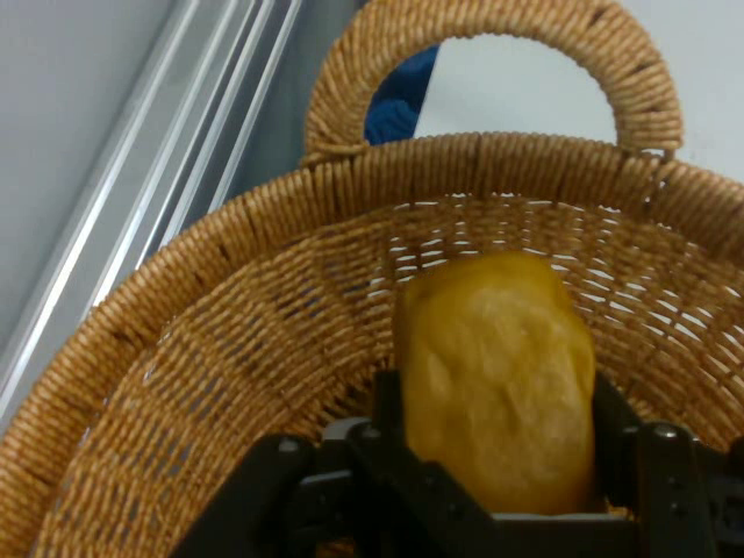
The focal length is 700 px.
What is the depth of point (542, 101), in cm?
34.5
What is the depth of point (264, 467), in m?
0.124
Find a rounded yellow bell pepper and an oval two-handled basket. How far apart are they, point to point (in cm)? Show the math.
Rounded yellow bell pepper: pixel (500, 372), depth ~ 15.1 cm
Oval two-handled basket: pixel (234, 292), depth ~ 23.5 cm
Gap across the image ~ 7.5 cm
Depth gap = 23.5 - 15.1 = 8.4 cm
Straight-line distance = sqrt(gap across the image**2 + depth gap**2) = sqrt(7.5**2 + 8.4**2) = 11.3 cm
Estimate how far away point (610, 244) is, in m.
0.223
